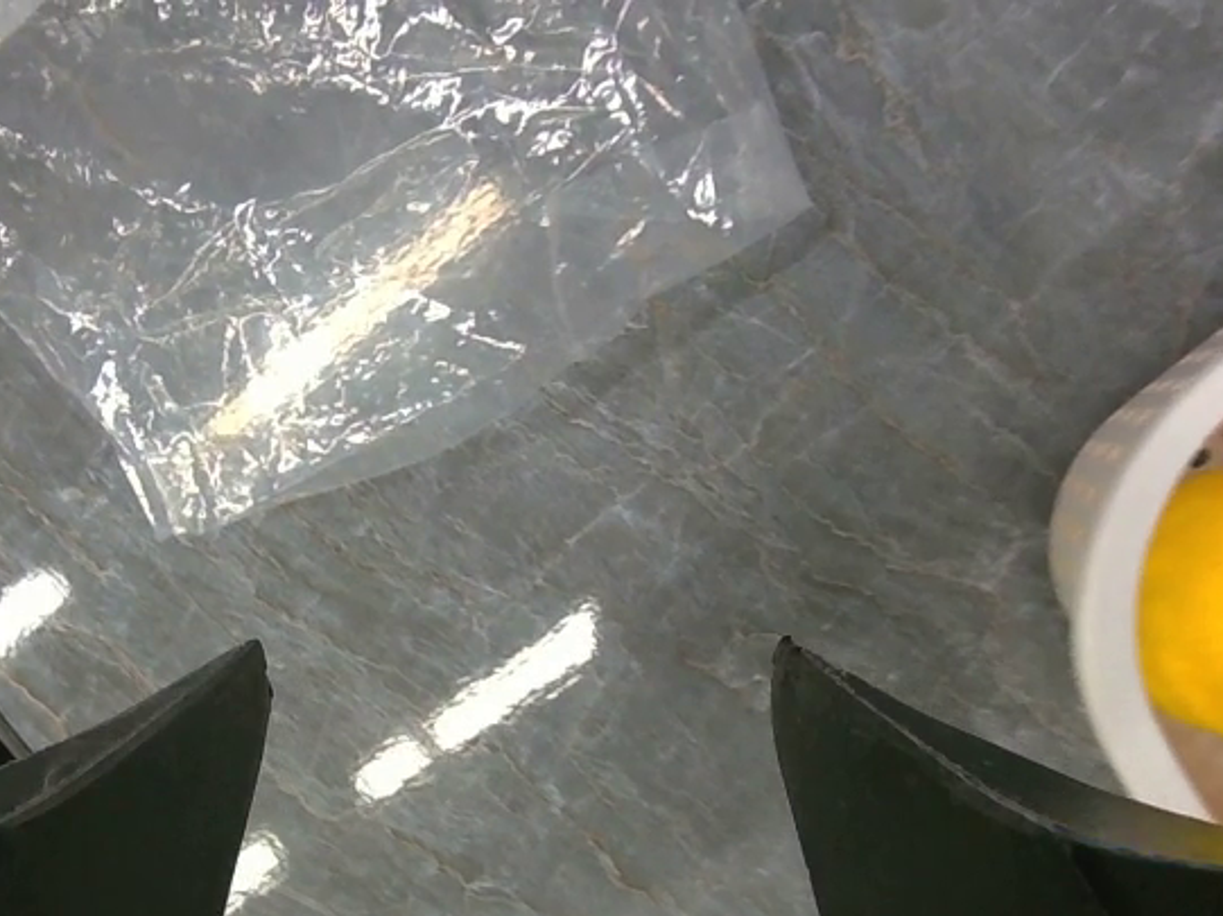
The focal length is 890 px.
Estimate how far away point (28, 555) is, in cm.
32.9
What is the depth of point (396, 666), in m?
0.316
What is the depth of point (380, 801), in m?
0.328
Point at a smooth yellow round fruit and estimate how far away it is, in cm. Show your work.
Location: (1199, 577)
Opposite edges: (1197, 476), (1197, 727)
Span in pixels = 727 − 476 = 251 px
True span ≈ 6.6 cm
Distance = focal length × true span ÷ span in pixels = 890 × 6.6 ÷ 251 = 23.4 cm
